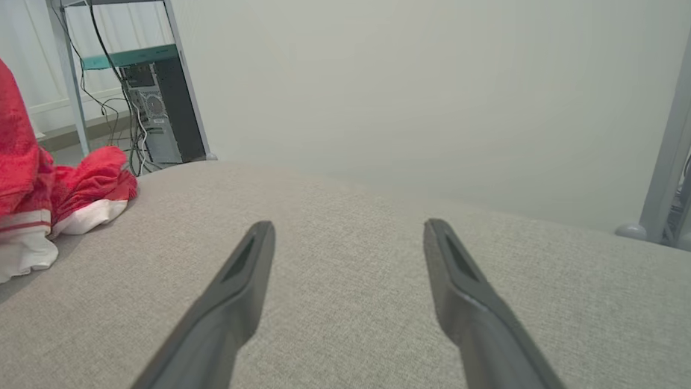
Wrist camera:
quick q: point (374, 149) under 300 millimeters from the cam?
no
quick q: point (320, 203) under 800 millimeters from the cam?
yes
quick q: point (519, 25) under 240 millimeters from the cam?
no
